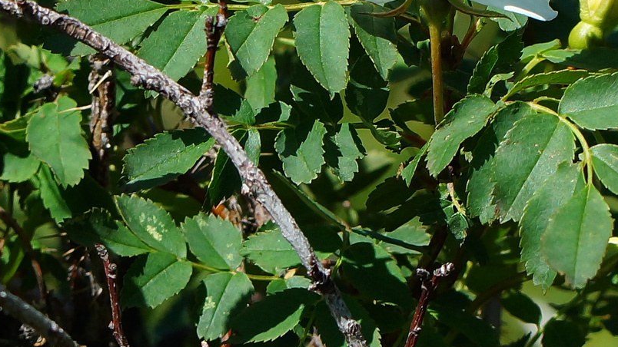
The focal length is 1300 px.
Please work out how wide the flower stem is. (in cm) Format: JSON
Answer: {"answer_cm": 0.2}
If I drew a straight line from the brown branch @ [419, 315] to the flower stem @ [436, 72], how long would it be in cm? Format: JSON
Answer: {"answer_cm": 3.7}
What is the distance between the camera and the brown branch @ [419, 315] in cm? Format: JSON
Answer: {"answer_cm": 18.8}
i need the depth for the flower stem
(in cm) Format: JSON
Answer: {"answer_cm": 20.0}
